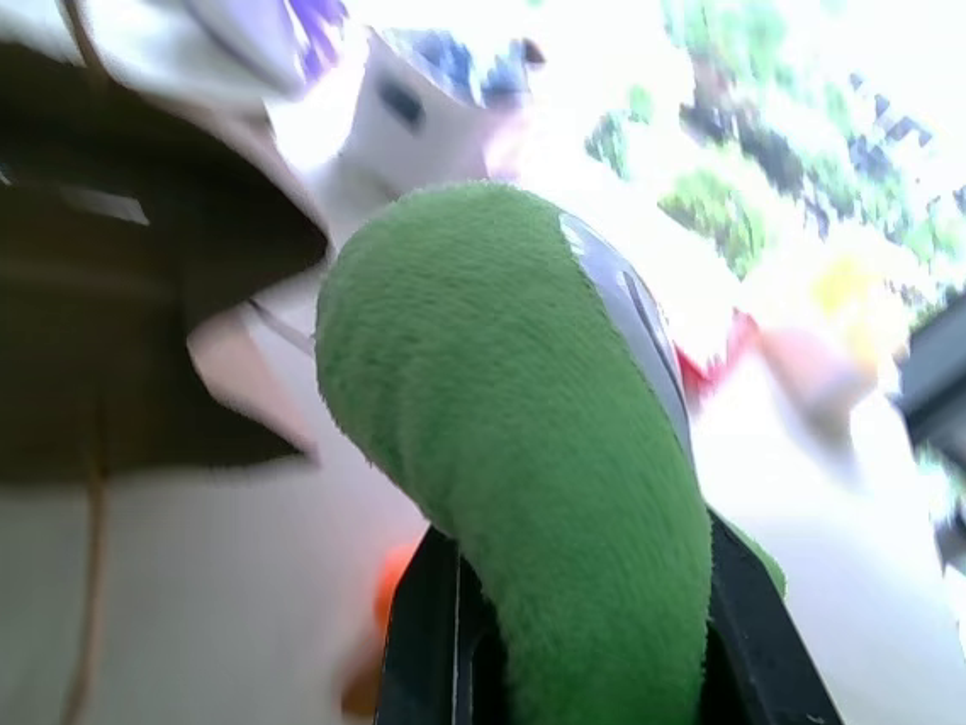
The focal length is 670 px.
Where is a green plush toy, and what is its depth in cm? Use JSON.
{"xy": [477, 365], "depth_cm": 6.6}
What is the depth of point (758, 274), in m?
0.641
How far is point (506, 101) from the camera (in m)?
0.477
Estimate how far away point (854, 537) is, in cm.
53.8
